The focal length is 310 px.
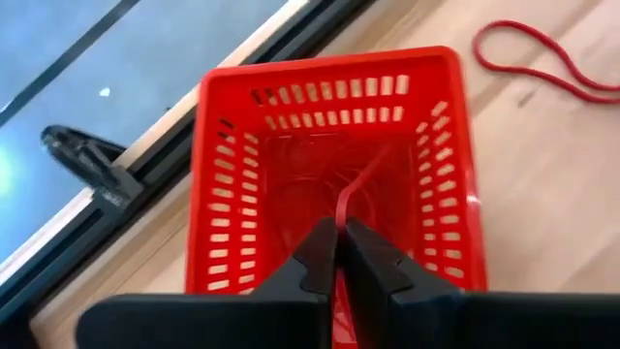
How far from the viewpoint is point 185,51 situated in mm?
1288

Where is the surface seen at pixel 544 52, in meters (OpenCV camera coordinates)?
(0.131, -0.070, 0.174)

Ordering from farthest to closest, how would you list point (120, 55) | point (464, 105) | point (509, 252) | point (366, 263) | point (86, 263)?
point (120, 55) > point (86, 263) > point (509, 252) > point (464, 105) > point (366, 263)

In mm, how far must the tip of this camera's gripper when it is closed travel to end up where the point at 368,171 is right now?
71

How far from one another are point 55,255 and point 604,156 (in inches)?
12.19

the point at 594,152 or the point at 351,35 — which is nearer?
the point at 594,152

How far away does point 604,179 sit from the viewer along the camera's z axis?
15.7cm

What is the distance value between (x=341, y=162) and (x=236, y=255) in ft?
0.248

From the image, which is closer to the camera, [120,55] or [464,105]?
[464,105]

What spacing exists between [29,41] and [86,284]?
6.201 ft

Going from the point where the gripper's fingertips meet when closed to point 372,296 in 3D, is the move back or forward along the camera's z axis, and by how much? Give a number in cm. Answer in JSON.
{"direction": "back", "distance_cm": 4.1}

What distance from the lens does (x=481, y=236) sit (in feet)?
0.359

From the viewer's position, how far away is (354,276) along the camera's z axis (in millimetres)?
83

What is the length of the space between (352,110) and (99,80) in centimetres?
156.2

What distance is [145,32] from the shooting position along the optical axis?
1350 millimetres

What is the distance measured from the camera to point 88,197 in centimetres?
18.7

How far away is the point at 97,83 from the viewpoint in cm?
134.5

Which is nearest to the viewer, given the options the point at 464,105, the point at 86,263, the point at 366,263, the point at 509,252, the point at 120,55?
the point at 366,263

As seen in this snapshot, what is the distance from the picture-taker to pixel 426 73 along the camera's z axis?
0.131 m

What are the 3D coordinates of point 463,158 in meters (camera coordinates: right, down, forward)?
(0.056, -0.007, 0.115)

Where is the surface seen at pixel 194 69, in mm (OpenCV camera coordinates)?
(-476, -436, 1264)

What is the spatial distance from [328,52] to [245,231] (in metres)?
0.121

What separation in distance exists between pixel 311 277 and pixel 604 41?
0.700 ft

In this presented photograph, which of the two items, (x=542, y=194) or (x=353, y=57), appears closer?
(x=353, y=57)

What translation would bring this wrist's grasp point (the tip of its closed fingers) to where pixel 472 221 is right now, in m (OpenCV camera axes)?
(0.047, -0.003, 0.001)

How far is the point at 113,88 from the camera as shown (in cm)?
132.3

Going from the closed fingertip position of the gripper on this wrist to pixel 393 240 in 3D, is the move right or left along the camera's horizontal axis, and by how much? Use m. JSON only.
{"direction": "right", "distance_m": 0.033}
